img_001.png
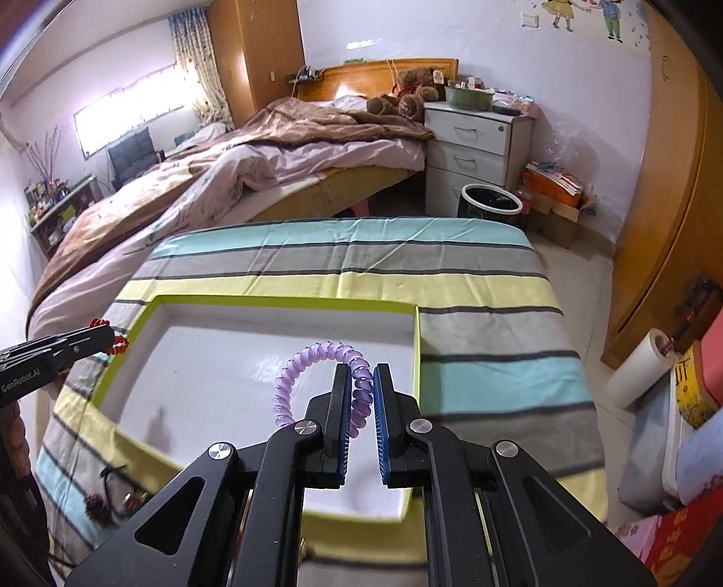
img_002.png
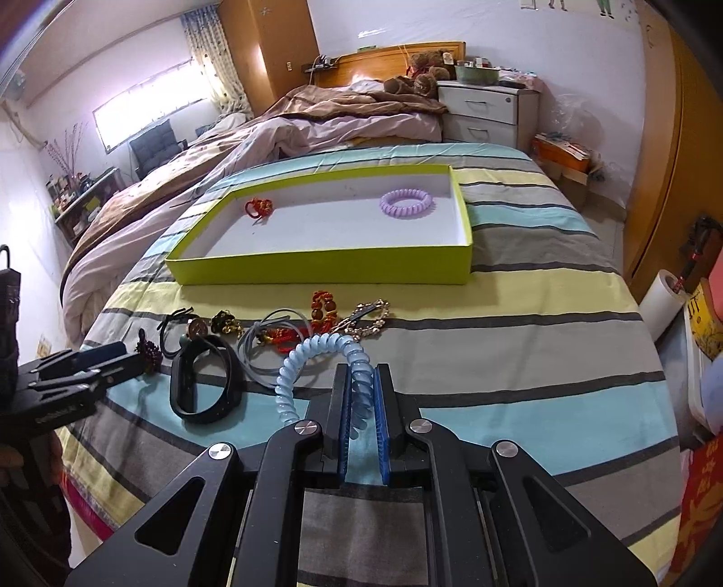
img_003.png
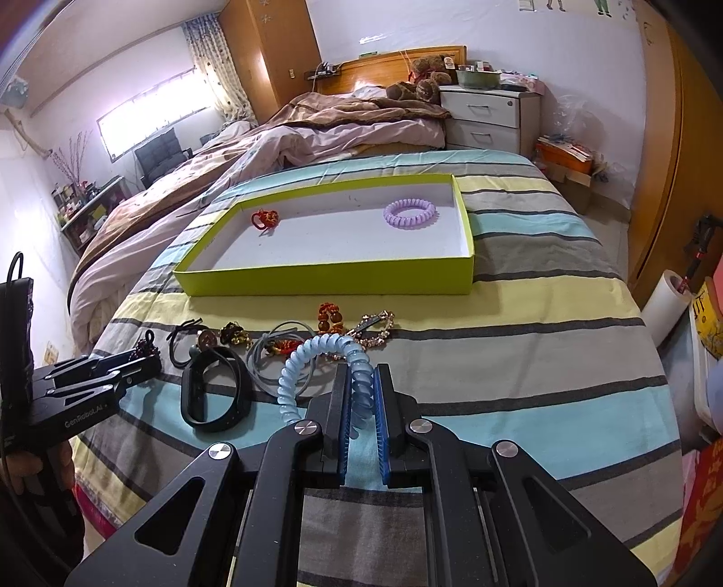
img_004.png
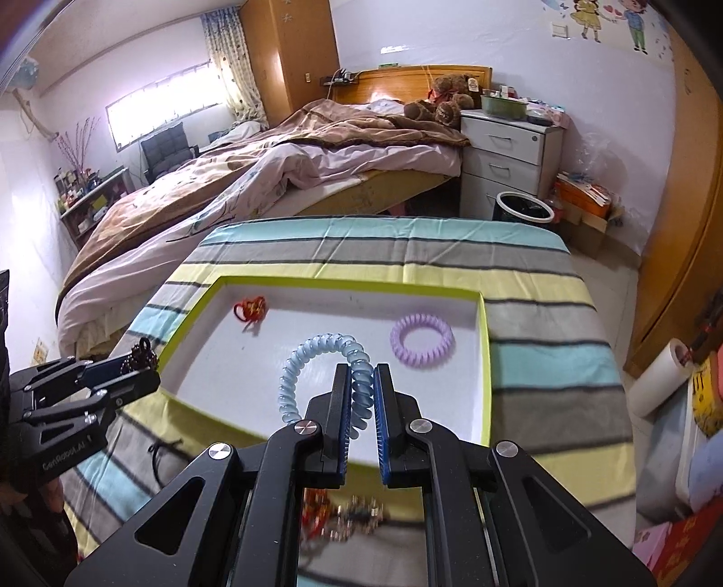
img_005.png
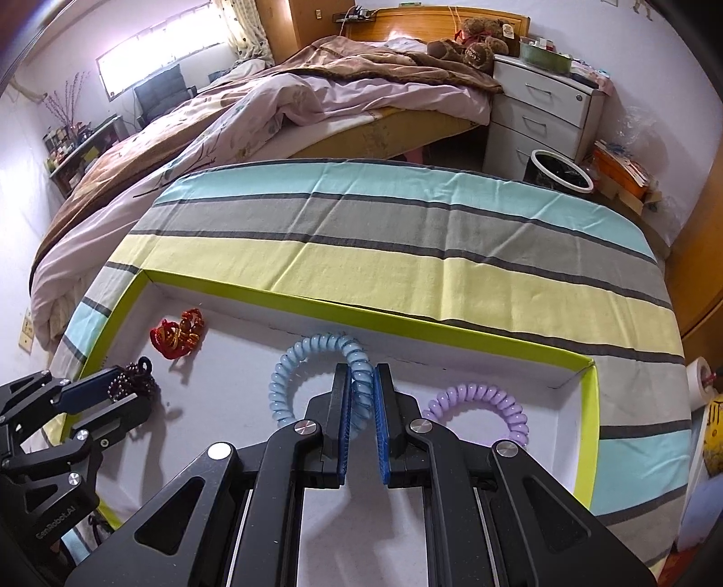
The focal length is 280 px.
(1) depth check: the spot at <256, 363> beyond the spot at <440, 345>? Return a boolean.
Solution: true
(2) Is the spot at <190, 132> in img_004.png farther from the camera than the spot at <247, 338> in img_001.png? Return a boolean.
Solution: true
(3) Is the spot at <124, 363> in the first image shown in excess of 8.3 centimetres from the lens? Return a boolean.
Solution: true
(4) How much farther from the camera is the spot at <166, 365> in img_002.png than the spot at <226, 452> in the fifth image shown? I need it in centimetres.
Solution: 11.7 centimetres
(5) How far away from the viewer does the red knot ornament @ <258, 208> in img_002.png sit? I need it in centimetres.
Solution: 29.8 centimetres
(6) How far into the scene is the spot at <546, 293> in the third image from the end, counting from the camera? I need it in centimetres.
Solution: 17.3 centimetres
